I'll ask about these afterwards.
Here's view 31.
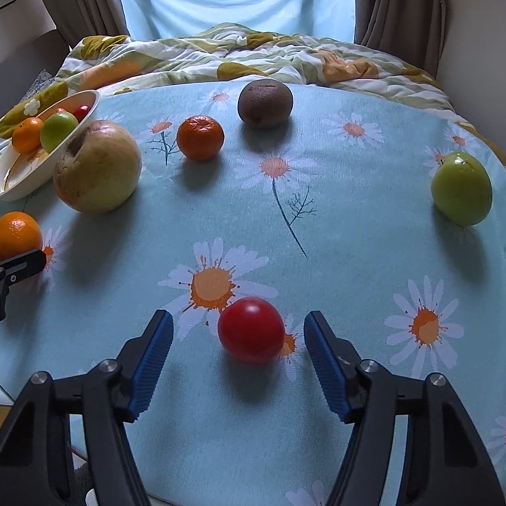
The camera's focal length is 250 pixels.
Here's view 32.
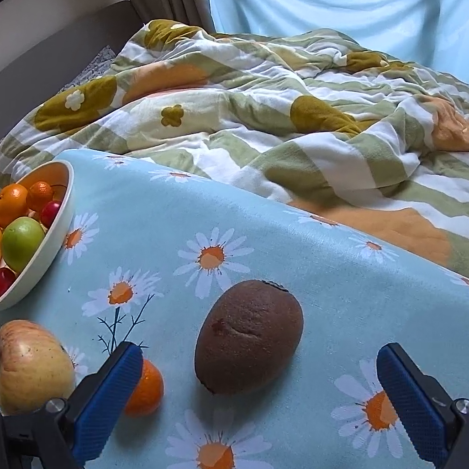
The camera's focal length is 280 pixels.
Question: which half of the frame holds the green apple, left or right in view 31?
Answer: left

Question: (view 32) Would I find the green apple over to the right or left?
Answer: left

